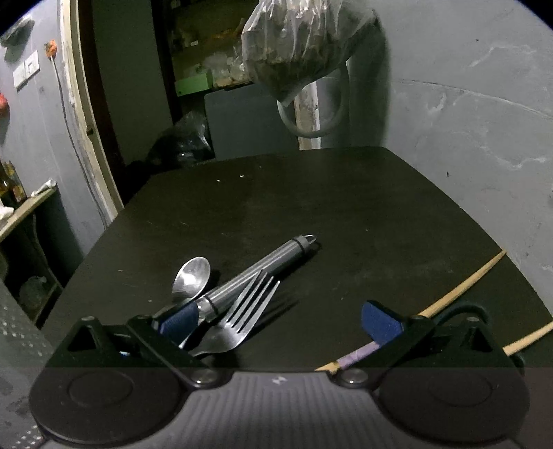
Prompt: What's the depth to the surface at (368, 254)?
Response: I'd estimate 214 mm.

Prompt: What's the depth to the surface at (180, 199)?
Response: I'd estimate 353 mm.

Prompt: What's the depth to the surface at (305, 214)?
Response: I'd estimate 277 mm.

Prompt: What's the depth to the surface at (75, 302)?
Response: I'd estimate 201 mm.

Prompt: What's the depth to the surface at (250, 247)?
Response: I'd estimate 242 mm.

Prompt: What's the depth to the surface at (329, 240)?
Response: I'd estimate 236 mm.

